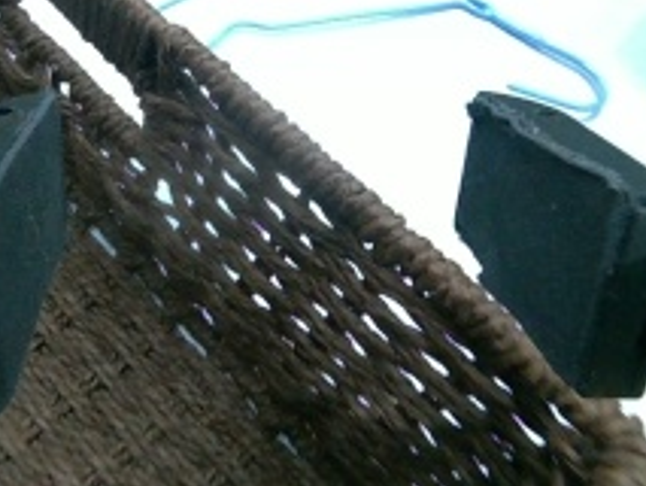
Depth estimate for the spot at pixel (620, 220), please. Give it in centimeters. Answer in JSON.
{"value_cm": 8.6}
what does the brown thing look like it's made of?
woven wicker or rattan-like strands
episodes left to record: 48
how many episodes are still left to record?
48 episodes
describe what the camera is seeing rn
A brown woven basket-like side with a thick wrapped rim sits between two dark gripper fingers, with a bent blue wire behind it against a bright white background.
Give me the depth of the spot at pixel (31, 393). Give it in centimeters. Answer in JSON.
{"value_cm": 21.6}
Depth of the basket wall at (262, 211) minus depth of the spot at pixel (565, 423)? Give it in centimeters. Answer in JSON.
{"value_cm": 3.6}
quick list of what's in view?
brown woven basket side, blue bent wire, two dark gripper fingers
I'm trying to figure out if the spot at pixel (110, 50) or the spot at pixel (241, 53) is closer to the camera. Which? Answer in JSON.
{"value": "spot at pixel (110, 50)"}
